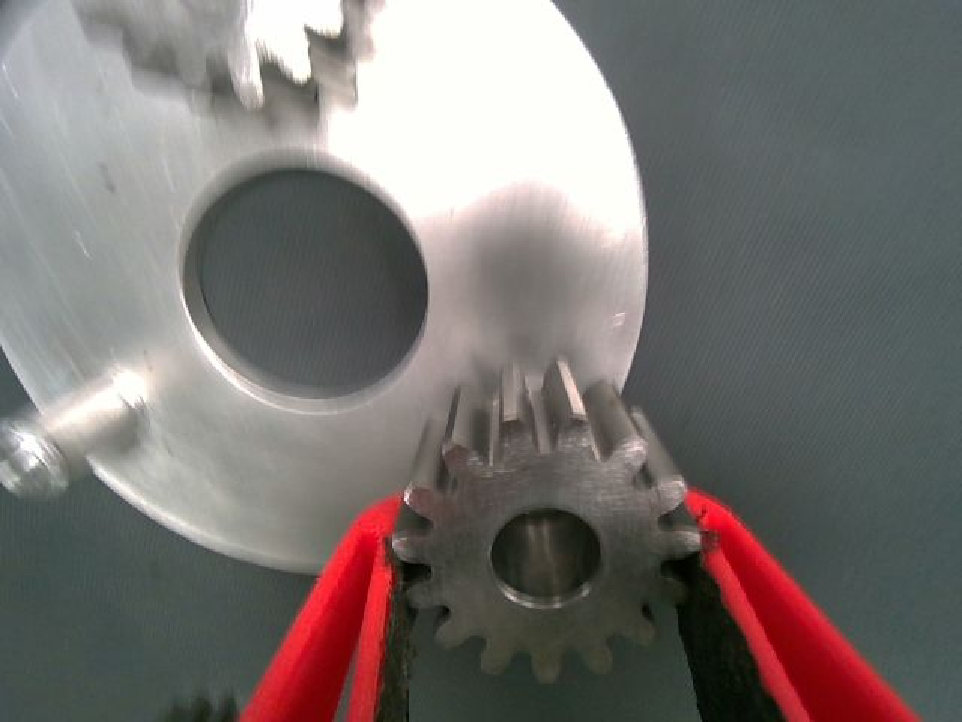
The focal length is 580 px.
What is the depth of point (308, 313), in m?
0.123
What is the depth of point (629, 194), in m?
0.107
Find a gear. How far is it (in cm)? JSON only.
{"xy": [549, 533], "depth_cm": 8.5}
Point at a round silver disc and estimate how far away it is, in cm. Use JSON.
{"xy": [483, 128], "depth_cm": 10.3}
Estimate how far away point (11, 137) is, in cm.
10.8
